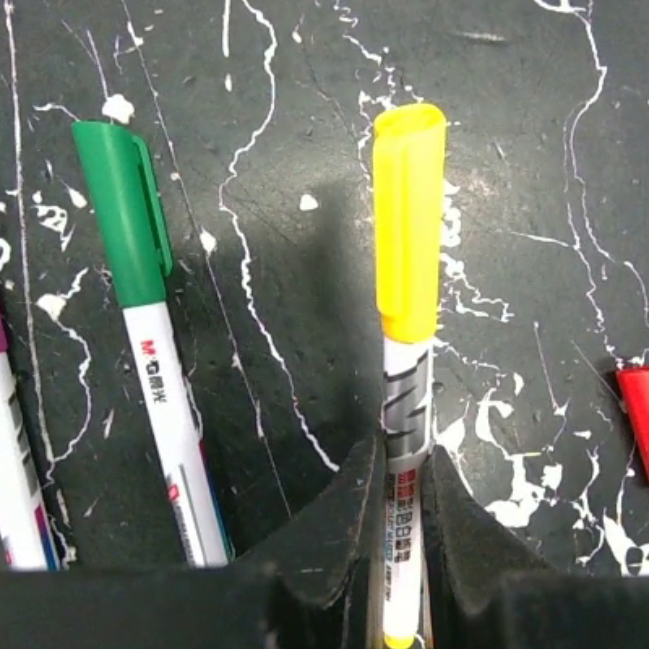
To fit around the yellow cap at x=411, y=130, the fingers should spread 1.1 cm.
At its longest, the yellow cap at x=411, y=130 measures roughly 4.1 cm.
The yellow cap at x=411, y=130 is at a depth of 10.0 cm.
